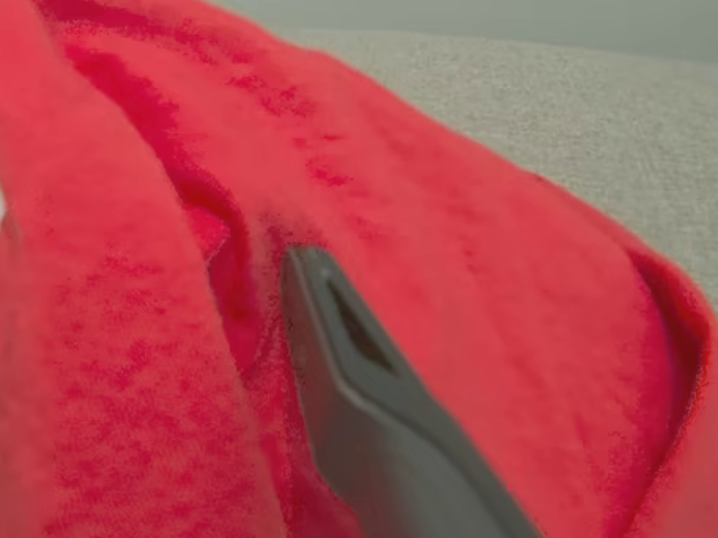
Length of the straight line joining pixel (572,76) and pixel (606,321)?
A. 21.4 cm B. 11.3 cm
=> A
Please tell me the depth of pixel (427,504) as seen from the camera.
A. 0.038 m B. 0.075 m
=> B
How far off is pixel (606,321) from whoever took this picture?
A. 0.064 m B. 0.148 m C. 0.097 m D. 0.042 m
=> B
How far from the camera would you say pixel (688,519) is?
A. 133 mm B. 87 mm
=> A
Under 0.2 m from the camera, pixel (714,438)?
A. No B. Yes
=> B
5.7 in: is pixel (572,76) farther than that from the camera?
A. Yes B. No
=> A
